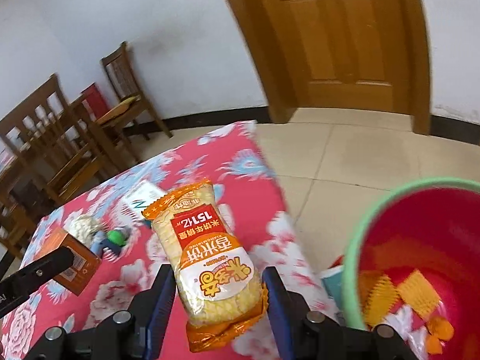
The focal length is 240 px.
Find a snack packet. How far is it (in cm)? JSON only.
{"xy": [222, 292], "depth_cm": 10.2}
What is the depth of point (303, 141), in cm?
122.6
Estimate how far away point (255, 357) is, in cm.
15.5
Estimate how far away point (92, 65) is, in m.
1.798
